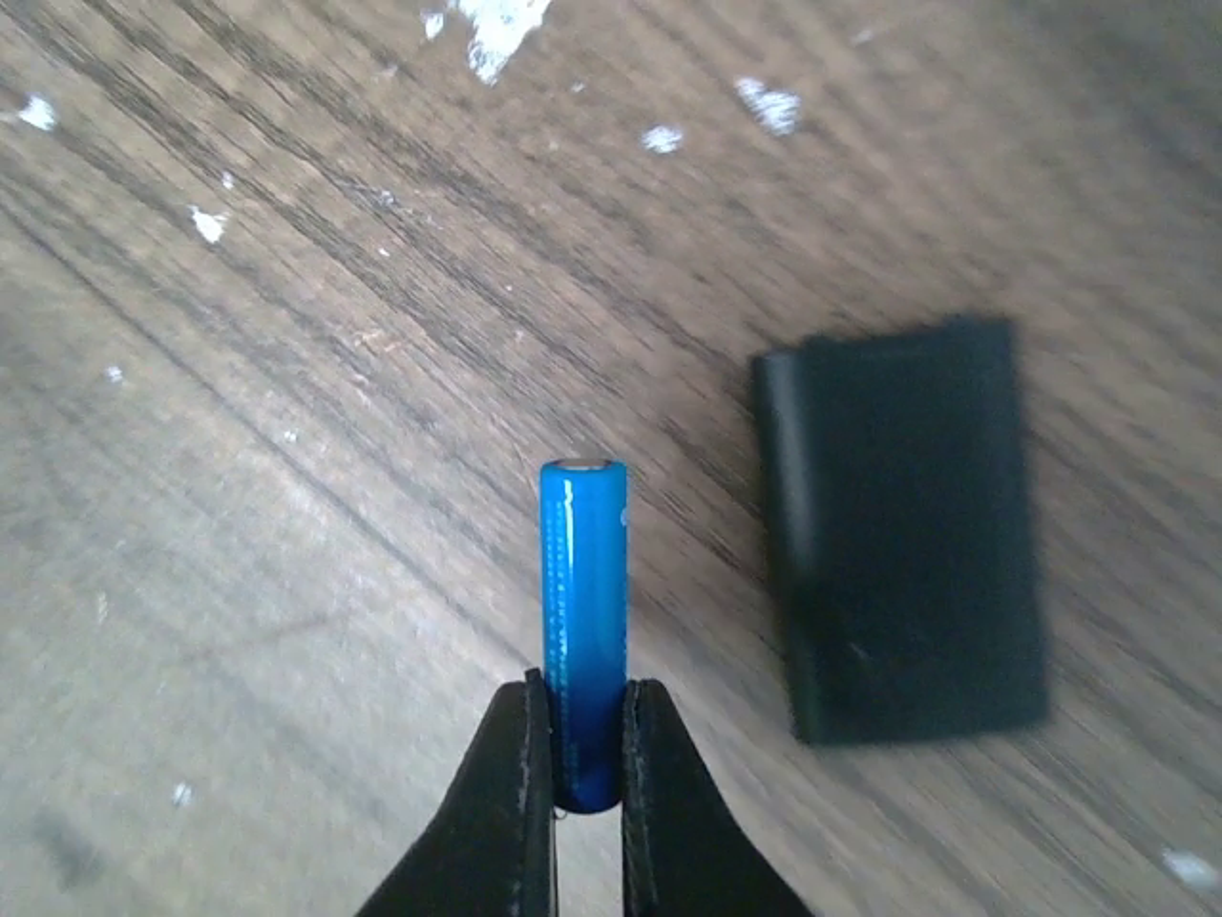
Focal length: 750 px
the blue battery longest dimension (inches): 1.7
